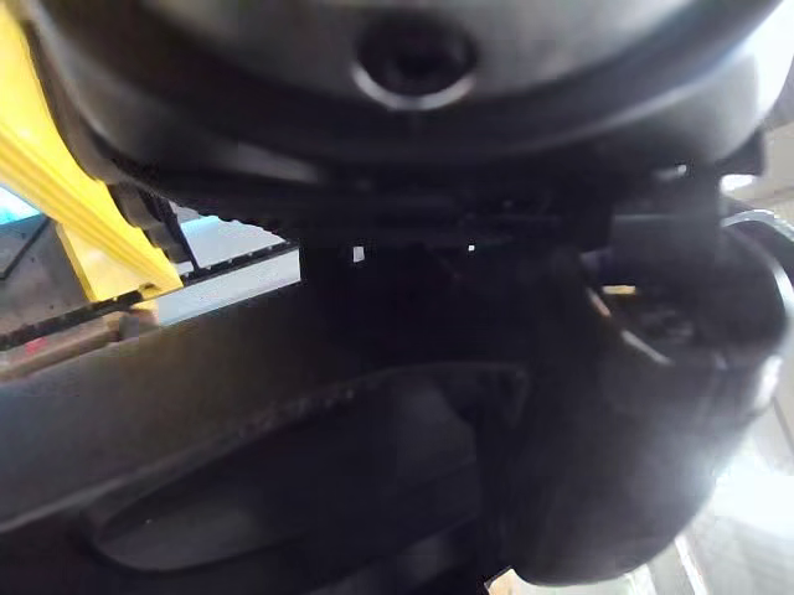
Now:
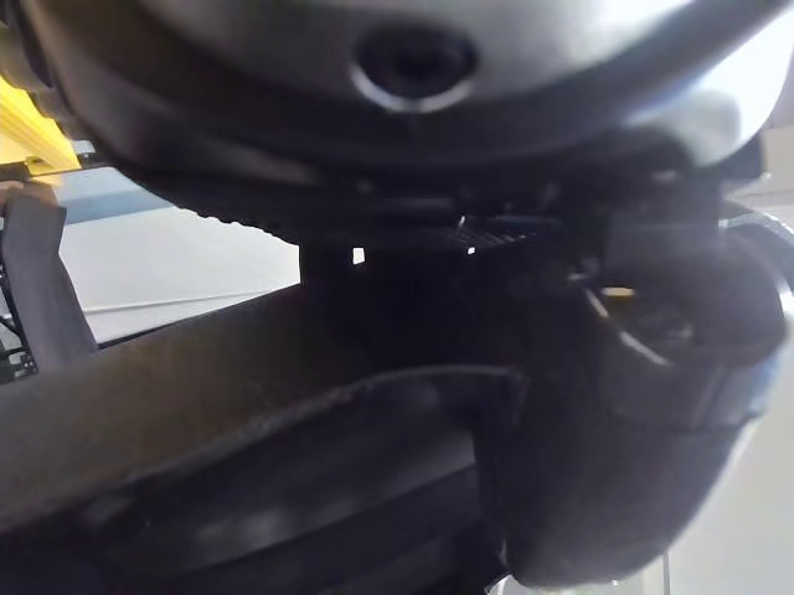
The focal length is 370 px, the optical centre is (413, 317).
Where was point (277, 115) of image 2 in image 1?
on the gripper
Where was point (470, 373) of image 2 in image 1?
on the gripper
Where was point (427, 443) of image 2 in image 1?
on the gripper
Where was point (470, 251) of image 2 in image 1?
on the gripper
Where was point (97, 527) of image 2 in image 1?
on the gripper
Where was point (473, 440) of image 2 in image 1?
on the gripper
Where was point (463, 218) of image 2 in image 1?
on the gripper
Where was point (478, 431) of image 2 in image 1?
on the gripper
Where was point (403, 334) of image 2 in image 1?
on the gripper
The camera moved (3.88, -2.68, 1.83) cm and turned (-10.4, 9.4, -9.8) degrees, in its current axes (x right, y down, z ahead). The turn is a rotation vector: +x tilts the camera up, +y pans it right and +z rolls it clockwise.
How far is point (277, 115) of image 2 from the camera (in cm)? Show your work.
Match in image 1: it moves with the camera, so can't triangulate
Depth ≈ 4.1 cm
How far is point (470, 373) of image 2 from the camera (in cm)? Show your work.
Match in image 1: it moves with the camera, so can't triangulate
Depth ≈ 6.3 cm
